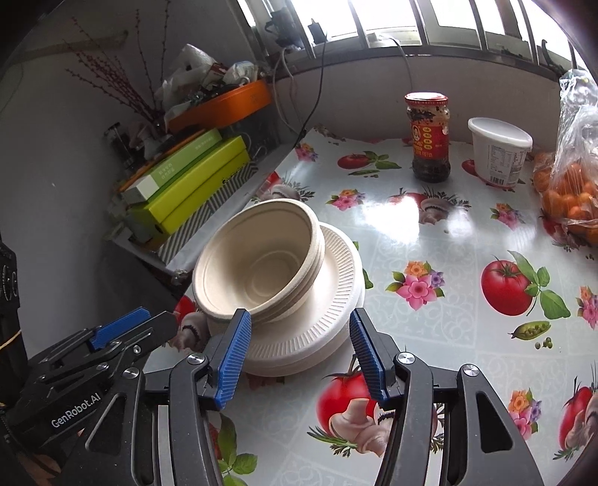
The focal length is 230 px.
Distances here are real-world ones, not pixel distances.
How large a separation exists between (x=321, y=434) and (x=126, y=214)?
1.949ft

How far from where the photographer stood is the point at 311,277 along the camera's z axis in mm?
171

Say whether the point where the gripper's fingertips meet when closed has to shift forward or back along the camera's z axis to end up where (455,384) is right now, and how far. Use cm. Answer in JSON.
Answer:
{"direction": "back", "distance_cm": 6.8}

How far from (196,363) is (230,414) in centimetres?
15.4

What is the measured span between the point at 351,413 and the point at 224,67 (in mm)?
743

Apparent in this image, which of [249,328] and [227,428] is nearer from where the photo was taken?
[249,328]

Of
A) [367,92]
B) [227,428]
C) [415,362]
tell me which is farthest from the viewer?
[367,92]

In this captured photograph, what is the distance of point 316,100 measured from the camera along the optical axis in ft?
1.625

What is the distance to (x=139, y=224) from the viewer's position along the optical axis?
0.455 meters

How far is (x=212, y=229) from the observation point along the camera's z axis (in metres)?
0.421

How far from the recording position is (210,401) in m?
0.062

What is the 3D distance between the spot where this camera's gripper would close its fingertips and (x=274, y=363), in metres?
0.076

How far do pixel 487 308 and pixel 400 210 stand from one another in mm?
174

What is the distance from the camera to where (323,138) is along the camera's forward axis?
1.584ft

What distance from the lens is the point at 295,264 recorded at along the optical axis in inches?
9.17

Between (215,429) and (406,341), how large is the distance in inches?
7.84

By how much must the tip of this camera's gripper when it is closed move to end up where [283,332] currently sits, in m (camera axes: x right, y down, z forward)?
(-0.015, 0.036, 0.075)

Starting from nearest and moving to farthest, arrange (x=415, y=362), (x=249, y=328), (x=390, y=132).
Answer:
(x=415, y=362) < (x=249, y=328) < (x=390, y=132)

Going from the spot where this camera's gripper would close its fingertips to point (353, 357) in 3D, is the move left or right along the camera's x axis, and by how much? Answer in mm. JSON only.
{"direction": "right", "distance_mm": 46}

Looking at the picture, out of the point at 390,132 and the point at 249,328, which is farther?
the point at 390,132

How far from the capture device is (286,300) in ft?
0.528

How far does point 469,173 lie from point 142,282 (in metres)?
1.251

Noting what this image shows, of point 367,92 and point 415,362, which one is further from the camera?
point 367,92

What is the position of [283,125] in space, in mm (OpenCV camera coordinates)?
(-44, -377, 600)

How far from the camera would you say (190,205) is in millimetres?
412

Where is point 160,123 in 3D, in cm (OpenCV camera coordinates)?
(-46.3, -43.6, 57.5)

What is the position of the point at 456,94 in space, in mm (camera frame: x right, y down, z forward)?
(343, -347, 317)
